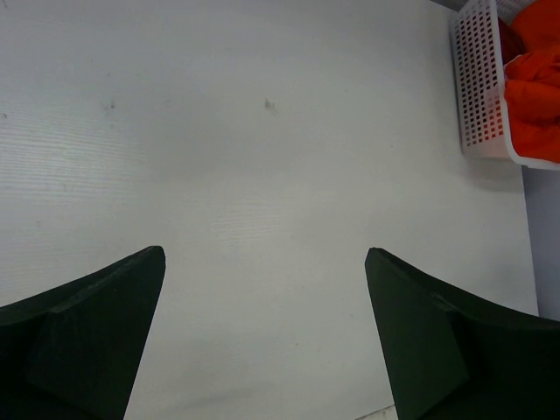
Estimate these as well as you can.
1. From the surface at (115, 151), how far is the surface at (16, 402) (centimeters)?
The distance is about 33.3 cm.
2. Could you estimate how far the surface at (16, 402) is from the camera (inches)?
It's 2.7 in away.
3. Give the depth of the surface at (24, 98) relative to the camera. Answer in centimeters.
Roughly 32.8 cm from the viewpoint.
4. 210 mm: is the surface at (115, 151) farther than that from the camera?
yes
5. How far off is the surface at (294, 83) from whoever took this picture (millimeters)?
The depth is 479 mm.
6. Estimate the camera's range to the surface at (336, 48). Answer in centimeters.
52.1 cm or so.
